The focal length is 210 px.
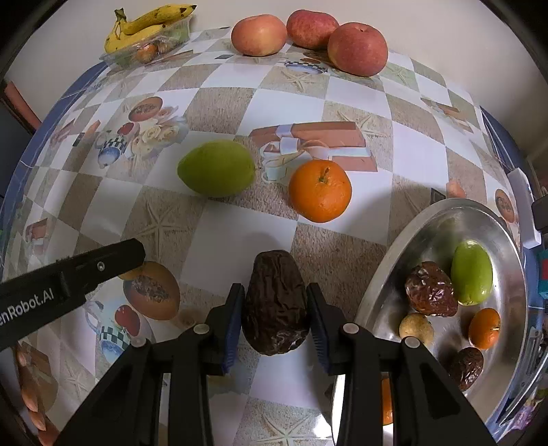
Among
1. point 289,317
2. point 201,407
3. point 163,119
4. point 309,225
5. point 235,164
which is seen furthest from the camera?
point 163,119

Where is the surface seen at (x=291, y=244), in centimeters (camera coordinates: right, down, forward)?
(1.2, 0.6, 13.6)

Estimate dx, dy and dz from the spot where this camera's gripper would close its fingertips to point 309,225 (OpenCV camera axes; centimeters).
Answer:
(2.3, -4.3, 0.9)

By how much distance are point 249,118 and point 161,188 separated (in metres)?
0.09

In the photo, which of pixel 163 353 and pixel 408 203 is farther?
pixel 408 203

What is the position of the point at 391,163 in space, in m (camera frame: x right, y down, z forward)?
(0.097, -0.059, 0.145)

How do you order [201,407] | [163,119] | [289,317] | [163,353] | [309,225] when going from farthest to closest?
1. [163,119]
2. [309,225]
3. [289,317]
4. [163,353]
5. [201,407]

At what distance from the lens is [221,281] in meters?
0.13

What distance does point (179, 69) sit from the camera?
19.8 cm

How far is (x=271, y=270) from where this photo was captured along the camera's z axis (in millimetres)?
108

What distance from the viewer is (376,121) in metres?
0.15

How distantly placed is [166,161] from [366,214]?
6.57 inches

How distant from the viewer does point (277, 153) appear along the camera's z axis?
15.2cm

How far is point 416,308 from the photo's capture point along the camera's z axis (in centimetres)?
10.6

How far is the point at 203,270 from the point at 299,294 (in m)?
0.07

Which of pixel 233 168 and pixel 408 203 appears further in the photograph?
pixel 408 203

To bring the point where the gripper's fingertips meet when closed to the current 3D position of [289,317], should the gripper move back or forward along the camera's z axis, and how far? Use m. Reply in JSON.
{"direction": "back", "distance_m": 0.036}

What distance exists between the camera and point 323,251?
0.439 feet

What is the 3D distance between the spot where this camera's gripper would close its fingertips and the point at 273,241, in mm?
33

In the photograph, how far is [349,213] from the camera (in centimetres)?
14.0

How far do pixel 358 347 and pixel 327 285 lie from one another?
0.06 m

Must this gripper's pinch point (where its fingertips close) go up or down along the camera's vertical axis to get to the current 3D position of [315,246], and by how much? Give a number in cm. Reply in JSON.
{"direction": "up", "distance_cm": 2.9}

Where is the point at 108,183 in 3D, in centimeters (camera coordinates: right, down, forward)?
(-16.3, -5.2, 15.6)

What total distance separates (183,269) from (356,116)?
189 mm

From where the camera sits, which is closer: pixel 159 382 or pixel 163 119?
pixel 159 382

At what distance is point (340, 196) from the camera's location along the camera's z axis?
0.11 m

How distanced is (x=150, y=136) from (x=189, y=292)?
0.15 meters
